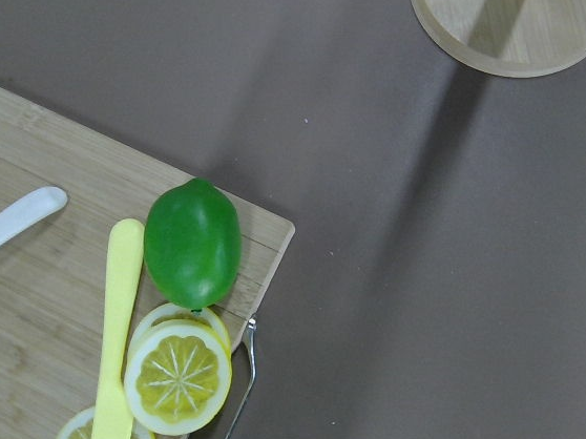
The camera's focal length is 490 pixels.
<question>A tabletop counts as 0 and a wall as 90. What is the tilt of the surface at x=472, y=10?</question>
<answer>About 1°.</answer>
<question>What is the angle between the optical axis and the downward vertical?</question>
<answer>About 12°.</answer>
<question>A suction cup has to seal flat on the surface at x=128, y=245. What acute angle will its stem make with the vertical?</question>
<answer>About 2°.</answer>
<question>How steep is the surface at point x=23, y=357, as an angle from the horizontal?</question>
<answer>About 0°.</answer>
